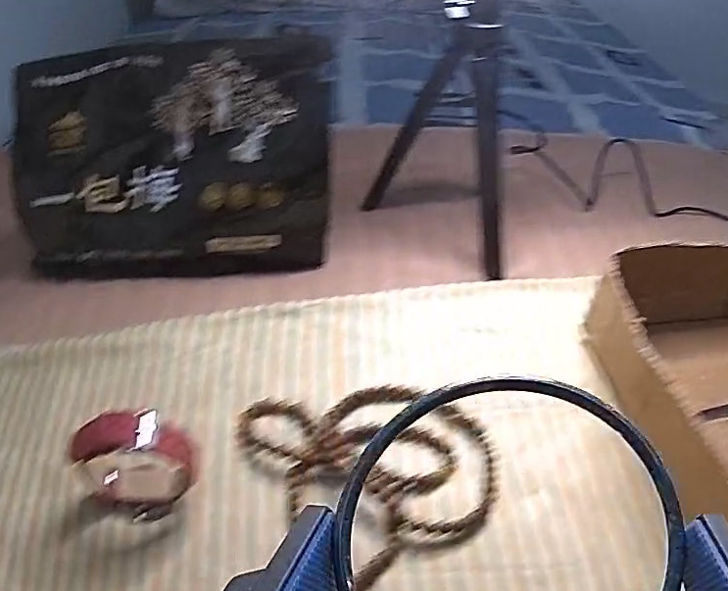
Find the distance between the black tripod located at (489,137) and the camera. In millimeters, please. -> 393 millimeters.
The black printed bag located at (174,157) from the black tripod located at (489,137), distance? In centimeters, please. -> 21.3 centimeters.
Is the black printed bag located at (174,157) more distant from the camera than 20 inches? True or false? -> False.
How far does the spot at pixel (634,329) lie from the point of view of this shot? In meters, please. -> 0.276 meters.
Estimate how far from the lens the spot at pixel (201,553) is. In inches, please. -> 10.0 inches.
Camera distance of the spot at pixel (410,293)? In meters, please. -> 0.389 meters.
